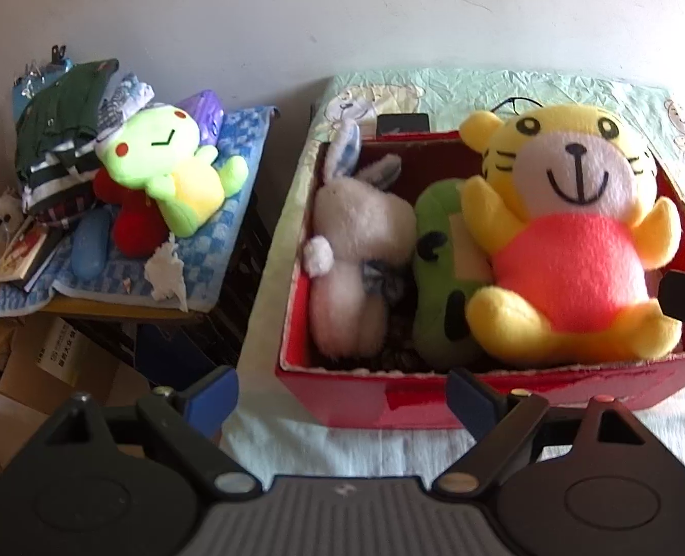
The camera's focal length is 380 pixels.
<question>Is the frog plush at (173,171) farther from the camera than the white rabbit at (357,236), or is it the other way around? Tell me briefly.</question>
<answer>Farther: the frog plush</answer>
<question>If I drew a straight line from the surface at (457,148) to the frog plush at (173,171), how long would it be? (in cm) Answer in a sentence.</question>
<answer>My estimate is 32.4 centimeters.</answer>
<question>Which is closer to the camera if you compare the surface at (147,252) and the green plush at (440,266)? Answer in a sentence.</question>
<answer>The green plush at (440,266) is in front.</answer>
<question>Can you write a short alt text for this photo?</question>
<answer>A robot gripper faces a box of plush toys, with a cluttered side table to the left.</answer>
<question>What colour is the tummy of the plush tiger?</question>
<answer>Pinkish red</answer>
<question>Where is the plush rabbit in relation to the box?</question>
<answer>The plush rabbit is inside the box, at its left end.</answer>
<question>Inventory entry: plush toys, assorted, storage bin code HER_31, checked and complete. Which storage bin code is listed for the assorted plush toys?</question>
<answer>The storage bin code listed is HER_31.</answer>
